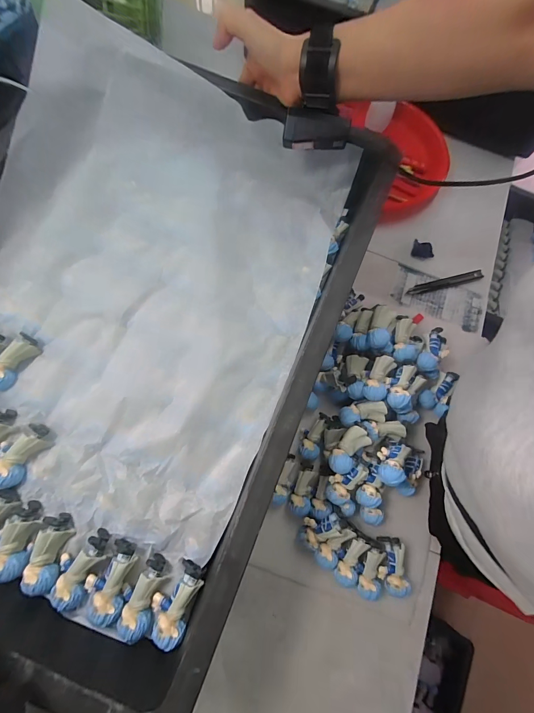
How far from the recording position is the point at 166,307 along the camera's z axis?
358mm

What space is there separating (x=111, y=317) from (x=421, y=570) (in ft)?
1.590

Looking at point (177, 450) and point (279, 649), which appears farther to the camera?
point (279, 649)

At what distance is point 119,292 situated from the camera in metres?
0.365

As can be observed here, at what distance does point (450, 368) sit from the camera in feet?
1.609

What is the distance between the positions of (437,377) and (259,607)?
1.234ft

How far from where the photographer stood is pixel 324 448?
1.348ft

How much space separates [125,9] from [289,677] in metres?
0.851

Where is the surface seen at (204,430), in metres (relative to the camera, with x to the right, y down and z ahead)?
(-0.064, 0.075, 0.321)

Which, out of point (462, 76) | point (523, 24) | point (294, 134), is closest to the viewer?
point (523, 24)

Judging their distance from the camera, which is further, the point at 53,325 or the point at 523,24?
the point at 53,325

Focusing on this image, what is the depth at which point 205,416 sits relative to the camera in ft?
1.069

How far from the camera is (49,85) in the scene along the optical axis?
0.363 m

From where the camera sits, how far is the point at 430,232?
541 mm

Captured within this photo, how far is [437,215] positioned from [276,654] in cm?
67.8

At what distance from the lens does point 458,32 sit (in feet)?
0.826

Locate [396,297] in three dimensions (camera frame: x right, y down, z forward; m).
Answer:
(0.208, -0.094, 0.507)

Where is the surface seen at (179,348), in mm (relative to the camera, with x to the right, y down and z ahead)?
(-96, -8, 347)

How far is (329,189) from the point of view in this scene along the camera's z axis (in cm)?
42.5

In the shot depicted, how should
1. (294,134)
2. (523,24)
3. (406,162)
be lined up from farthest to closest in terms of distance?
(406,162) > (294,134) > (523,24)

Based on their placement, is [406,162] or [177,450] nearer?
[177,450]

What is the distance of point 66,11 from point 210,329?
0.390 metres

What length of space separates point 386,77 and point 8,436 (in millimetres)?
498
